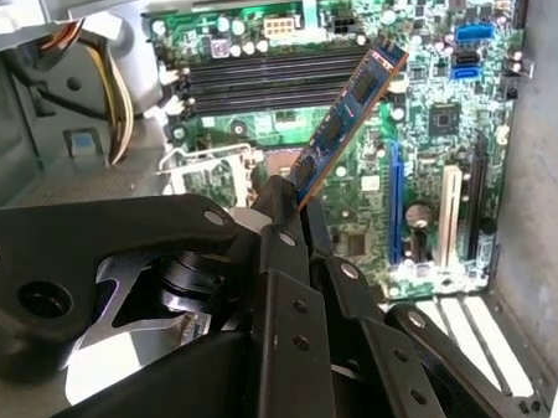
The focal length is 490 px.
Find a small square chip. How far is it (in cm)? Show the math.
Position in the image: (445, 114)
Opposite edges: (445, 104), (445, 135)
Size in pixels = 135 - 104 = 31 px
Physical size ≈ 2.2 cm
Depth = focal length * physical size / size in pixels = 490 * 2.2 / 31 = 34.8 cm
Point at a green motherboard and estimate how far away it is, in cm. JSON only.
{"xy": [252, 76], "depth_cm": 33.1}
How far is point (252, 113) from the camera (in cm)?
35.0
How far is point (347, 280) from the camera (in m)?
0.12
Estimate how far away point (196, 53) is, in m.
0.33
